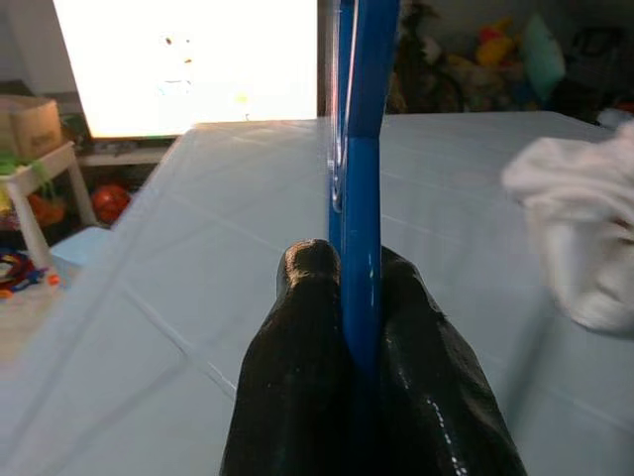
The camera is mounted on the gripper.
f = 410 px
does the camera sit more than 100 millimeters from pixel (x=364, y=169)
No

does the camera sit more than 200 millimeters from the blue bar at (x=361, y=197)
No

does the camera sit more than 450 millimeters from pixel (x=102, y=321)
No

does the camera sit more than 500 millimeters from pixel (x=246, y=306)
No

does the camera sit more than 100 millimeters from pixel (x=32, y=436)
Yes

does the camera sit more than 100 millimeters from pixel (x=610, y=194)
Yes

